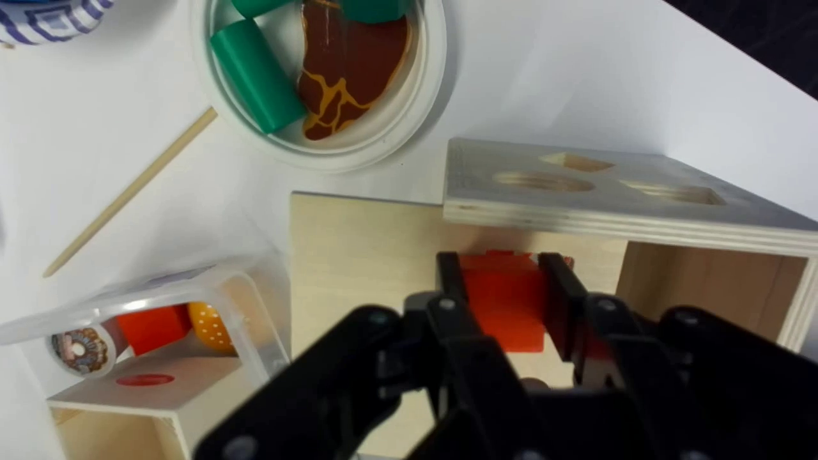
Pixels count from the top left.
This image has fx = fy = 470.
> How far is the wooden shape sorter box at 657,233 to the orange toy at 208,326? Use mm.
294 millimeters.
